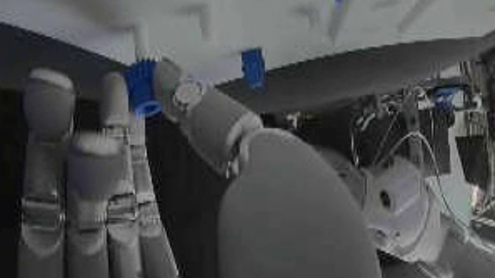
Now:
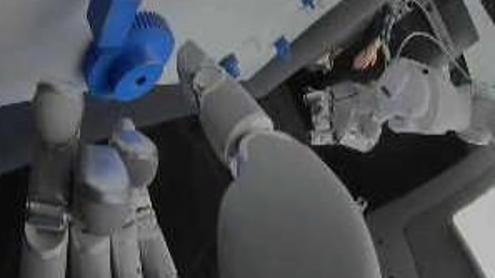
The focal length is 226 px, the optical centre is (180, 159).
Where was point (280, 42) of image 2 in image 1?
[252, 57]
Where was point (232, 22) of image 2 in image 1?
out of view
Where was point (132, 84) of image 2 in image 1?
moved
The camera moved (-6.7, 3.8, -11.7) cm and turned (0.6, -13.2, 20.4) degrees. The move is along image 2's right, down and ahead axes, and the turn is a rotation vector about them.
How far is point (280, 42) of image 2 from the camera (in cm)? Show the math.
In image 1: (252, 57)
Lens distortion: too large to triangulate
Estimated depth ≈ 27.5 cm
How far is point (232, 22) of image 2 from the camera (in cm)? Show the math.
In image 1: out of view, so can't triangulate
Estimated depth ≈ 17.8 cm
